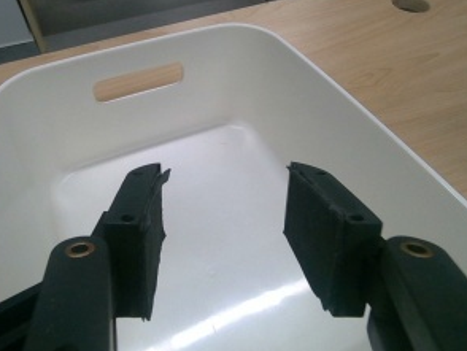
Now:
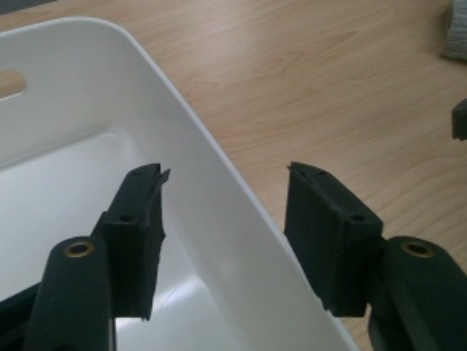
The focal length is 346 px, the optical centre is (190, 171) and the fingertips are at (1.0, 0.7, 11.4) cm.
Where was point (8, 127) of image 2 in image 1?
[159, 112]
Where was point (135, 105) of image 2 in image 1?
[265, 98]
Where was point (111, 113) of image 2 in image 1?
[238, 109]
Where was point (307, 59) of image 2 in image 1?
[396, 74]
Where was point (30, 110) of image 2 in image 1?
[179, 98]
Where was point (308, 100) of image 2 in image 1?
[402, 107]
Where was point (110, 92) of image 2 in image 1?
[241, 89]
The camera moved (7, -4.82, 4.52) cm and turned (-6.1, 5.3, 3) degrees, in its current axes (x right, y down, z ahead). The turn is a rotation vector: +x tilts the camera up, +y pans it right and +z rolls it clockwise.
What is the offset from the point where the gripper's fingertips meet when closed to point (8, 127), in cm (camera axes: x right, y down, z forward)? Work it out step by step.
In image 1: (159, 112)
Lens distortion: small
With the camera's turn undone = (159, 112) rotated by (6.1, -5.3, -3) degrees = (121, 75)
Parallax in x = 121 - 8 = 113 px
Pixels from centre = 121 - 190 = -69 px
Depth = (focal length * move right - pixels from centre * move ahead) / parallax = (346 * 7 - (-69) * 4.52) / 113 = (2422 - (-311.88)) / 113 = 2733.88 / 113 = 24.2 cm
Right of the camera = (x - centre x) * depth / focal length = (8 - 190) * 24.2 / 346 = -12.7 cm
Down from the camera = (y - centre y) * depth / focal length = (127 - 171) * 24.2 / 346 = -3.1 cm
From the fingertips = (right, down, depth) - fingertips = (-12.7, -3.1, 24.2) - (1.0, 0.7, 11.4) = (-13.7, -3.8, 12.8) cm
Between the fingers? no
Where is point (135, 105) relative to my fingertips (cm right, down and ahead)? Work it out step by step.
In image 1: (265, 98)
Lens distortion: small
With the camera's turn undone = (265, 98) rotated by (6.1, -5.3, -3) degrees = (229, 57)
Parallax in x = 229 - 135 = 94 px
Pixels from centre = 229 - 190 = 39 px
Depth = (focal length * move right - pixels from centre * move ahead) / parallax = (346 * 7 - 39 * 4.52) / 94 = (2422 - 176.28) / 94 = 2245.72 / 94 = 23.9 cm
Right of the camera = (x - centre x) * depth / focal length = (135 - 190) * 23.9 / 346 = -3.8 cm
Down from the camera = (y - centre y) * depth / focal length = (105 - 171) * 23.9 / 346 = -4.6 cm
From the fingertips = (right, down, depth) - fingertips = (-3.8, -4.6, 23.9) - (1.0, 0.7, 11.4) = (-4.8, -5.3, 12.5) cm
Between the fingers? no
